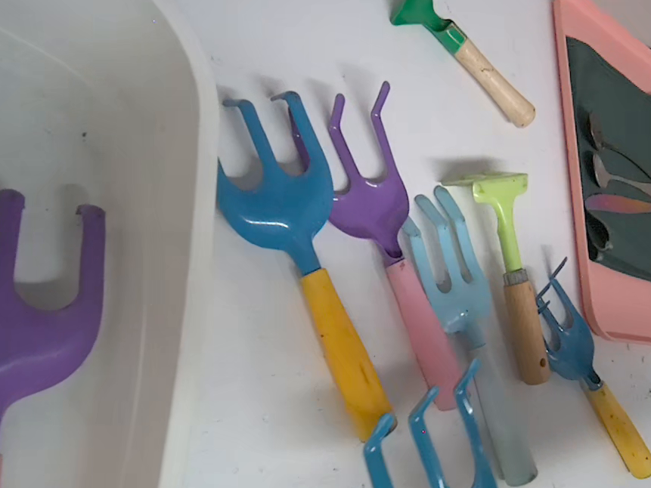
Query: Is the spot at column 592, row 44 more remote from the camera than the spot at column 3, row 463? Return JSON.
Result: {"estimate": true}
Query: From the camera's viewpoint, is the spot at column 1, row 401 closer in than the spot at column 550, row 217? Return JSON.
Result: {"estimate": true}
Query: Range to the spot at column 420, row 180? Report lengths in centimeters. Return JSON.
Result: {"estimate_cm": 39.2}
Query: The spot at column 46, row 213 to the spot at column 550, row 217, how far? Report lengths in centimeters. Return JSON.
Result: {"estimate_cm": 39.2}
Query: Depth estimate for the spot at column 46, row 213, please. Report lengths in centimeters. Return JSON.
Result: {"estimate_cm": 26.5}
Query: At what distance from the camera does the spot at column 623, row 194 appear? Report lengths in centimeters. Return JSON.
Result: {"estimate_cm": 53.3}
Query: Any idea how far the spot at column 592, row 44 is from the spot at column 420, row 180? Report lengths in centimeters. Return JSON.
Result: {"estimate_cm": 33.7}
